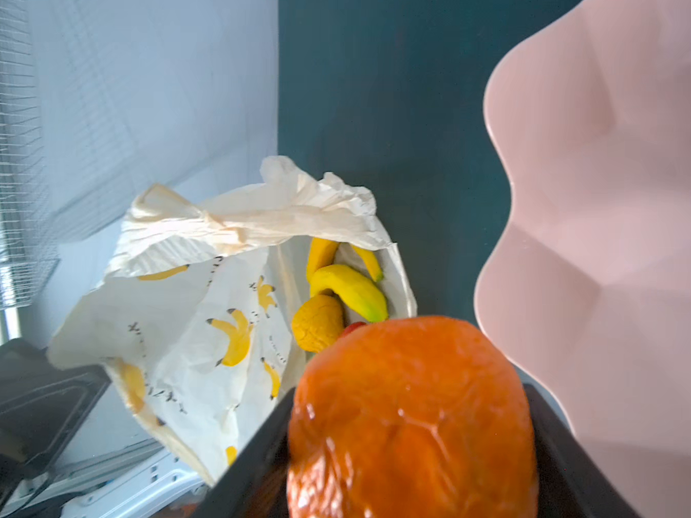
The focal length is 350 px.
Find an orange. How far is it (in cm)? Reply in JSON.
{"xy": [412, 433], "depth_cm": 6.7}
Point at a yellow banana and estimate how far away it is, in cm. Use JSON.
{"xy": [337, 277], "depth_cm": 39.9}
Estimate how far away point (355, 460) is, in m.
0.065
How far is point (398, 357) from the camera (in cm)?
7.6
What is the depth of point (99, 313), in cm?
22.8
